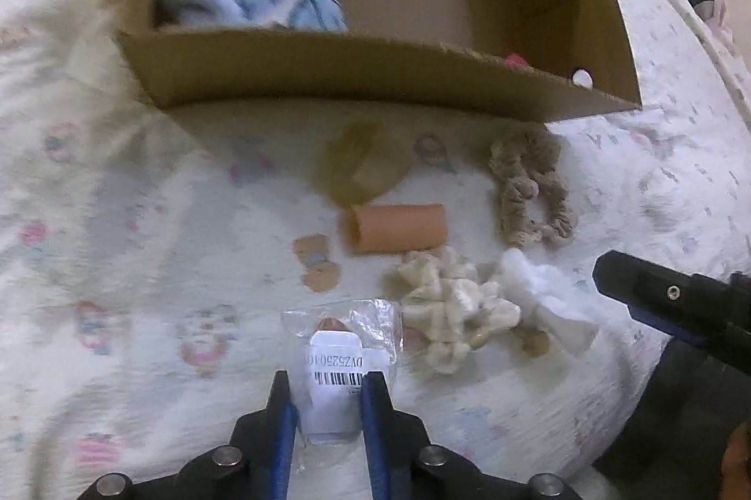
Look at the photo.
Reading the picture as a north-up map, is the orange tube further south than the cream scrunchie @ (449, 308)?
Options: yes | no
no
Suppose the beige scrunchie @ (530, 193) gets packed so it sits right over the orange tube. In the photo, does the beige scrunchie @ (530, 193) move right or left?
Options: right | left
left
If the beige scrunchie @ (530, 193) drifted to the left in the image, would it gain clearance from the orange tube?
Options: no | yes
no
